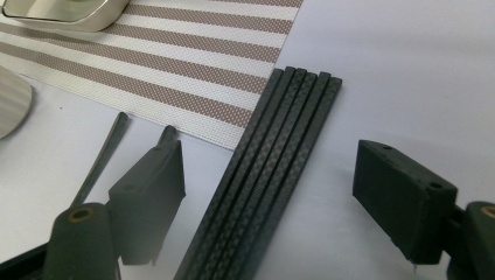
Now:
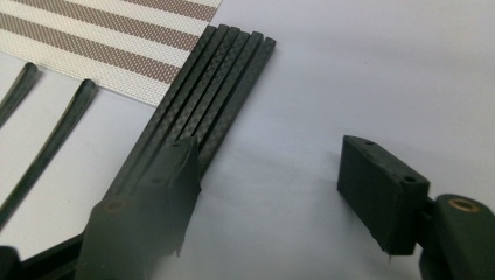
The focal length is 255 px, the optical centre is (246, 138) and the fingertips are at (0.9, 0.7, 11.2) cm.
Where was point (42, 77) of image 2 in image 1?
[131, 124]
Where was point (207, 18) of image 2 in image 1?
[272, 59]
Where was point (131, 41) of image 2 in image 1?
[203, 86]
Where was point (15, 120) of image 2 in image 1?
[113, 163]
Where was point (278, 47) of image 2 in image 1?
[345, 84]
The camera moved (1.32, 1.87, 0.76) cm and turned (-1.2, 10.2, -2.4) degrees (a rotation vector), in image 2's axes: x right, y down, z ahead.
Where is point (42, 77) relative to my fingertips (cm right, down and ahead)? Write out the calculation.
Match in image 1: (131, 124)
Lens distortion: small
With the camera's turn undone = (131, 124) rotated by (1.2, -10.2, 2.4) degrees = (72, 111)
Parallax in y = 111 − 77 = 34 px
Pixels from centre = 111 − 138 = -27 px
Depth = (focal length × move down − pixels from centre × move ahead) ÷ parallax = (255 × 1.87 − (-27) × 0.76) ÷ 34 = (476.85 − (-20.52)) ÷ 34 = 497.37 ÷ 34 = 14.6 cm
Right of the camera ≈ -11.9 cm
Down from the camera ≈ -3.6 cm
From the fingertips = (right, down, depth) − fingertips = (-11.9, -3.6, 14.6) − (0.9, 0.7, 11.2) = (-12.8, -4.3, 3.4) cm
Between the fingers? no
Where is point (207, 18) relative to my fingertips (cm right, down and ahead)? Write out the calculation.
Match in image 1: (272, 59)
Lens distortion: small
With the camera's turn undone = (272, 59) rotated by (1.2, -10.2, 2.4) degrees = (230, 54)
Parallax in y = 54 − 18 = 36 px
Pixels from centre = 54 − 138 = -84 px
Depth = (focal length × move down − pixels from centre × move ahead) ÷ parallax = (255 × 1.87 − (-84) × 0.76) ÷ 36 = (476.85 − (-63.84)) ÷ 36 = 540.69 ÷ 36 = 15.0 cm
Right of the camera ≈ -2.4 cm
Down from the camera ≈ -7.2 cm
From the fingertips = (right, down, depth) − fingertips = (-2.4, -7.2, 15.0) − (0.9, 0.7, 11.2) = (-3.3, -7.9, 3.8) cm
Between the fingers? no
